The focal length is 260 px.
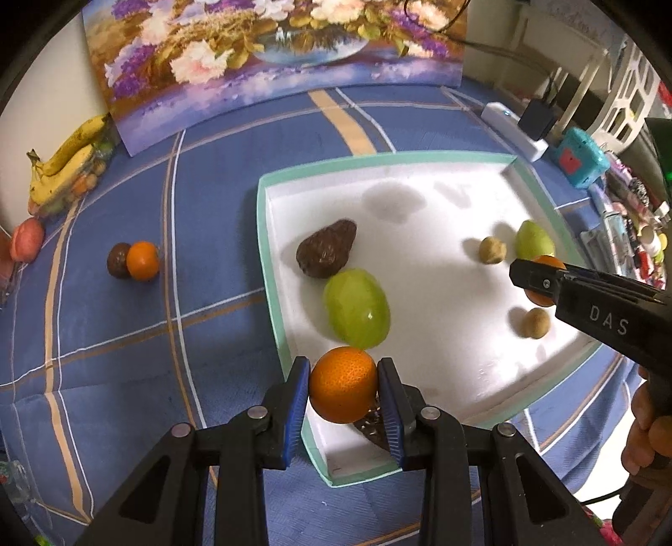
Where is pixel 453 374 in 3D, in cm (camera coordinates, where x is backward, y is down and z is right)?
(-16.8, 5.7, 8.3)

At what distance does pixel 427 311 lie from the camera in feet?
0.60

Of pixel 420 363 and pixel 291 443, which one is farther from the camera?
pixel 420 363

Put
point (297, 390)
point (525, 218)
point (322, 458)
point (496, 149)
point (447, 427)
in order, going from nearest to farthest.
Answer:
point (447, 427) → point (297, 390) → point (322, 458) → point (525, 218) → point (496, 149)

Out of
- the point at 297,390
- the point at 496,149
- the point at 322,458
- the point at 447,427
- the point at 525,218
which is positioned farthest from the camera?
the point at 496,149

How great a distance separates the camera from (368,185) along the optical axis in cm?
22.4

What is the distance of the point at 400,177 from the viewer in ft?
0.75

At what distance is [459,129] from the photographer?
0.27 meters

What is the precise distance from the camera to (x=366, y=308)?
14.7 centimetres

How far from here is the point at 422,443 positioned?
0.212ft

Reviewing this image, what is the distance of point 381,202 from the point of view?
0.22 meters

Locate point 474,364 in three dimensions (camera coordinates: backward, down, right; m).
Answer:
(-0.171, 0.052, 0.102)

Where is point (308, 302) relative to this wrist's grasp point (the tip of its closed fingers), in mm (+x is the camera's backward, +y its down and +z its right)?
(-54, -29, -22)

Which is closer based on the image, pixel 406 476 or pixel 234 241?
pixel 406 476

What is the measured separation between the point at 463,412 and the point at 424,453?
125 millimetres

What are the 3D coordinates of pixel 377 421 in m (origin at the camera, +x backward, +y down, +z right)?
(-0.141, 0.076, 0.023)

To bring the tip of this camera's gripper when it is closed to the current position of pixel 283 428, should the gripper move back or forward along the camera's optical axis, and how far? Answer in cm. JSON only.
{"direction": "back", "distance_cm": 6.1}

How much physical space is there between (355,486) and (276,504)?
5.8 cm

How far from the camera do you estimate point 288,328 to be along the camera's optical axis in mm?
172

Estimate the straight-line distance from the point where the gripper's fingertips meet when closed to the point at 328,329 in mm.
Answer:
49

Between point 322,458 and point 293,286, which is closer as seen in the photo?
point 322,458

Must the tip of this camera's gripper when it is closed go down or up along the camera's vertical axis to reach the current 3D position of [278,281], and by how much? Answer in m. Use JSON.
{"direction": "up", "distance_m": 0.044}

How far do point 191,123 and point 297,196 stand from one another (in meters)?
0.25

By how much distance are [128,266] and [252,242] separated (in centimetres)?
11.6

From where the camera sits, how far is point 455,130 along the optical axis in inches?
10.66

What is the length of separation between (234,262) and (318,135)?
0.17 metres

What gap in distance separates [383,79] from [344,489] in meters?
0.51
